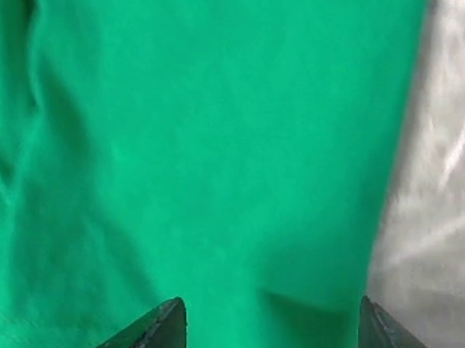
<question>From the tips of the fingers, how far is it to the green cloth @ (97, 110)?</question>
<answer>The green cloth is 86 mm away.</answer>
